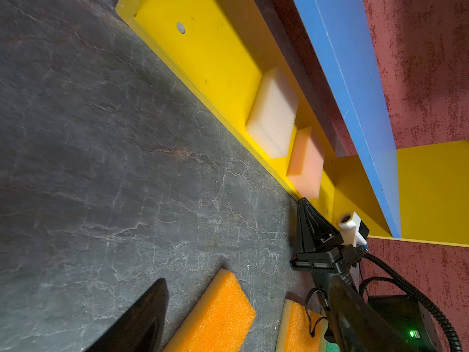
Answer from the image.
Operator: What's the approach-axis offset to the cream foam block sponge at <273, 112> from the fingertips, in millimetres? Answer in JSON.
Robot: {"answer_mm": 216}
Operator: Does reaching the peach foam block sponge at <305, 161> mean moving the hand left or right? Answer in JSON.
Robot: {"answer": "right"}
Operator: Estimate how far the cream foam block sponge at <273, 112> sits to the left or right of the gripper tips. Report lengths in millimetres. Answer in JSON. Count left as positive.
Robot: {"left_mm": -37}
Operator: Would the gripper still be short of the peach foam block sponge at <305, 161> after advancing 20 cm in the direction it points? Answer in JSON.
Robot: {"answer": true}
